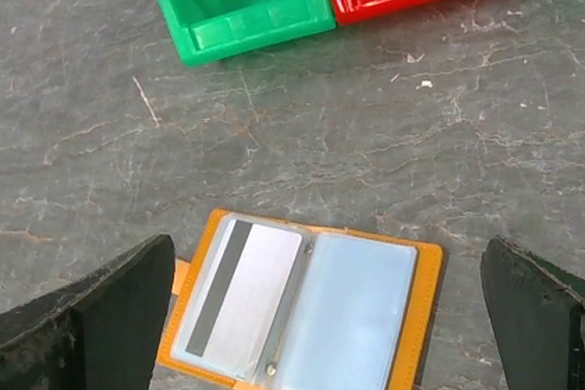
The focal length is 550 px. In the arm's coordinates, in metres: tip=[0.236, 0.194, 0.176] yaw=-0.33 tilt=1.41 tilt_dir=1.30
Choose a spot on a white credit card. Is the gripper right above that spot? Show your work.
White credit card: pixel (238, 294)
Going straight down, the gripper lands at: (433, 365)
Offset right in the picture ~ -0.110 m
Offset up in the picture ~ 0.048 m
Picture right, in the arm's axes = (cos(yaw), sin(yaw)) = (cos(-0.33), sin(-0.33)) = (0.946, -0.324)
Picture up, in the arm's axes = (-sin(yaw), cos(yaw)) = (0.324, 0.946)
Move = offset right * picture right + offset up * picture up = -0.110 * (0.946, -0.324) + 0.048 * (0.324, 0.946) = (-0.089, 0.081) m
New position = tip + move = (0.236, 0.194) + (-0.089, 0.081) = (0.147, 0.275) m
Length of the move = sqrt((-0.089)**2 + 0.081**2) = 0.120 m
Lined up (within 0.02 m)? 0.120 >= 0.02, so no
